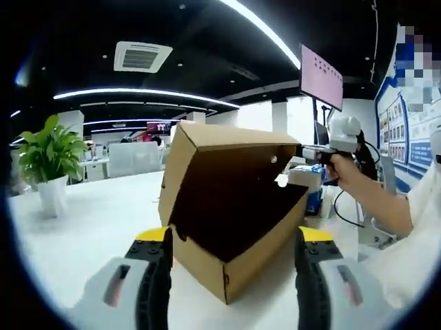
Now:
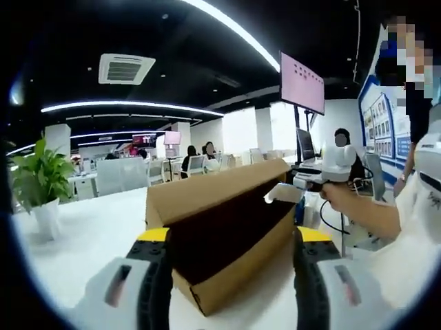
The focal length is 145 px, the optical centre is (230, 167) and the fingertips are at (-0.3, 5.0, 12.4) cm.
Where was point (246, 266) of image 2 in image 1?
[262, 252]
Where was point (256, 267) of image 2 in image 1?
[271, 255]
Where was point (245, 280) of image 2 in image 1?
[261, 268]
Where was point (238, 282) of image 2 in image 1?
[255, 269]
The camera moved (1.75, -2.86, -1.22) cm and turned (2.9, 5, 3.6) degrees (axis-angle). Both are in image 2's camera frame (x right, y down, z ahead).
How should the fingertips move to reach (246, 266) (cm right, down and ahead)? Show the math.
In image 1: (262, 252)
Lens distortion: too large to triangulate
Depth by eye ≈ 19.0 cm
Right of the camera ≈ 2.4 cm
Down from the camera ≈ 15.8 cm
Offset = (right, down, depth) − fingertips = (2.4, 15.8, 19.0) − (-0.3, 5.0, 12.4) = (2.7, 10.8, 6.6) cm
Between the fingers? no
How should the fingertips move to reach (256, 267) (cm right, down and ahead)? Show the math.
In image 1: (271, 255)
Lens distortion: too large to triangulate
Depth by eye ≈ 21.4 cm
Right of the camera ≈ 4.7 cm
Down from the camera ≈ 18.3 cm
Offset = (right, down, depth) − fingertips = (4.7, 18.3, 21.4) − (-0.3, 5.0, 12.4) = (5.0, 13.3, 9.0) cm
Between the fingers? no
